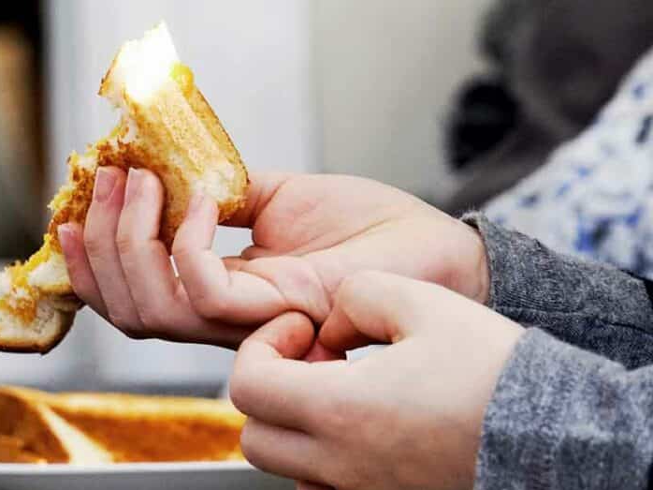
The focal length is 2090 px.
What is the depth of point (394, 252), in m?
0.664
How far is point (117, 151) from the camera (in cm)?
66.3
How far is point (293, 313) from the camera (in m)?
0.635
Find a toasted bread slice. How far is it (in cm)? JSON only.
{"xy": [134, 141], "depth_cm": 65.6}
